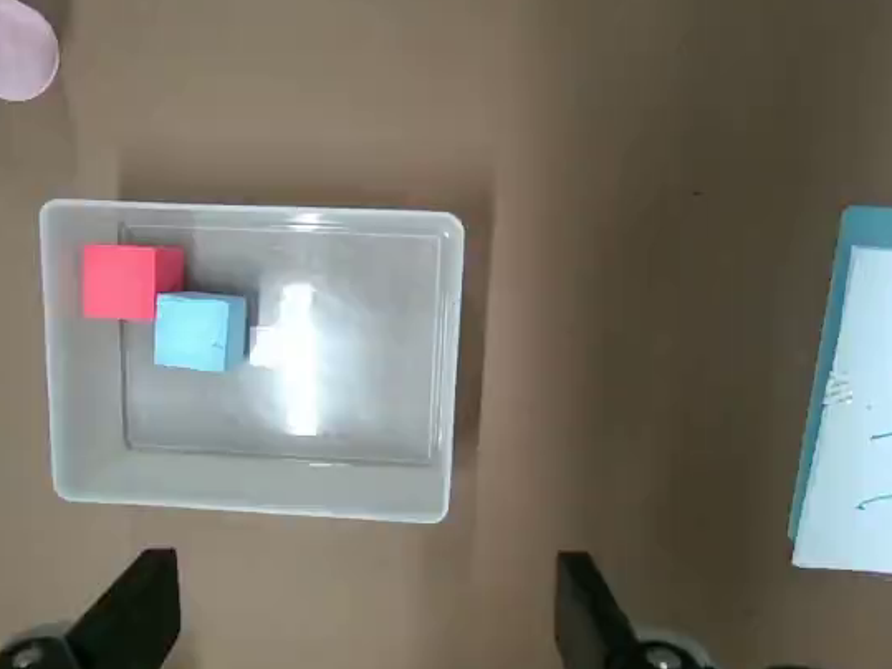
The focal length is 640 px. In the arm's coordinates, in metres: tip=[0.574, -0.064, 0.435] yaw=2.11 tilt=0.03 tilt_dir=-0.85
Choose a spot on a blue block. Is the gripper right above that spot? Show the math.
Blue block: pixel (201, 328)
Where the gripper would land: (417, 346)
Offset right in the picture ≈ -0.179 m
Offset up in the picture ≈ 0.022 m
Picture right, in the arm's axes = (cos(yaw), sin(yaw)) = (cos(2.11), sin(2.11)) = (-0.513, 0.858)
Picture up, in the arm's axes = (-sin(yaw), cos(yaw)) = (-0.858, -0.513)
Move = offset right × picture right + offset up × picture up = -0.179 × (-0.513, 0.858) + 0.022 × (-0.858, -0.513) = (0.073, -0.165) m
Goal = tip + move = (0.574, -0.064) + (0.073, -0.165) = (0.647, -0.229) m
Length of the move = √(0.073² + (-0.165)²) = 0.180 m
Lined up (within 0.02 m)? 0.180 ≥ 0.02, so no
